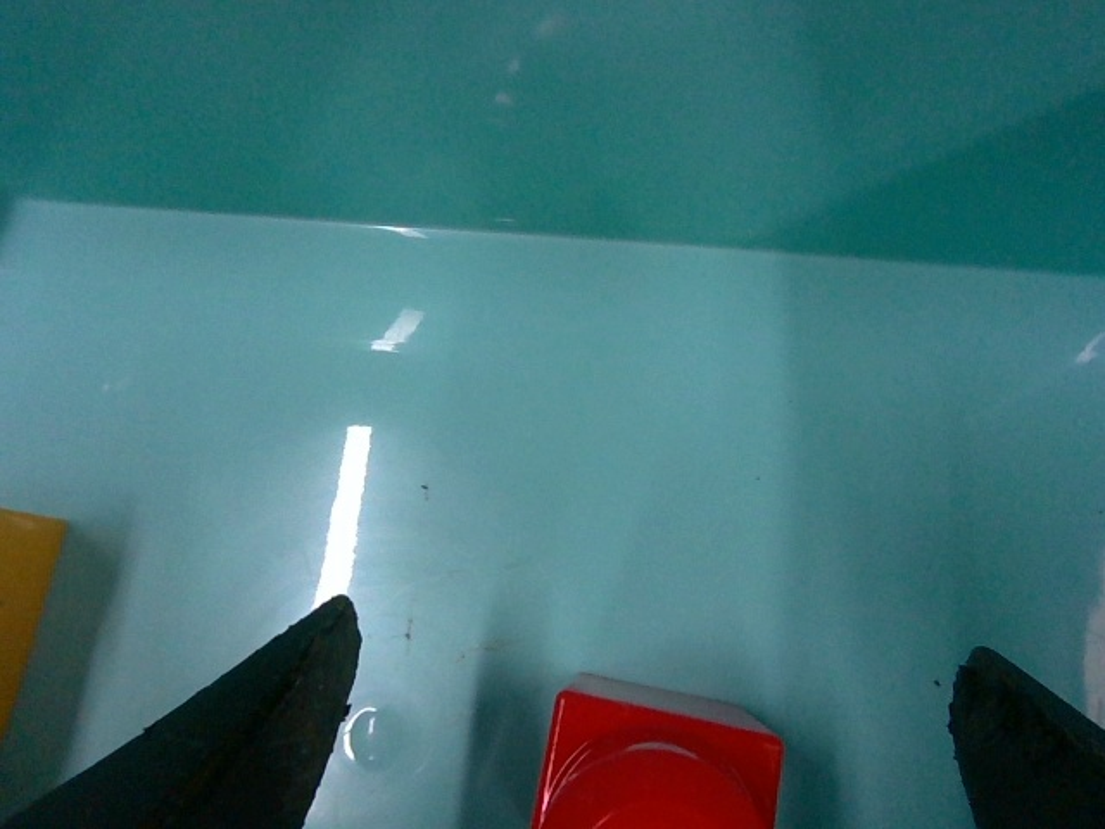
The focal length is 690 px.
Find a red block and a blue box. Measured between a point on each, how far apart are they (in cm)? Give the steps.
Red block: at (656, 760), depth ≈ 8.0 cm
Blue box: at (605, 396), depth ≈ 13.3 cm
Gap across the image ≈ 4.5 cm
Depth gap = 13.3 - 8.0 = 5.3 cm
Distance = sqrt(gap across the image^2 + depth gap^2) = sqrt(4.5^2 + 5.3^2) = 7.0 cm
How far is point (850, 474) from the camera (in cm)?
12.7
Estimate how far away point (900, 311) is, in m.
0.132
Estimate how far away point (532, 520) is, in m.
0.130
